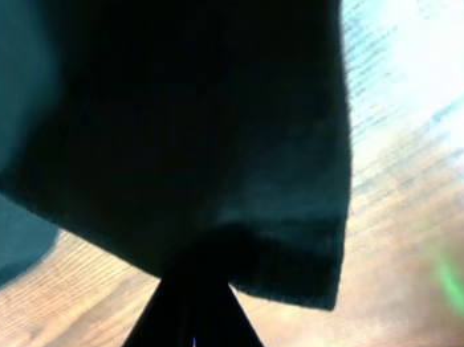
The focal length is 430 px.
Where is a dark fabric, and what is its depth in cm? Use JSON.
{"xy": [179, 20], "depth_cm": 9.9}
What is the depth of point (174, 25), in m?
0.100
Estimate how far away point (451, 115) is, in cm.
12.2
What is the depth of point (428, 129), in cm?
12.6
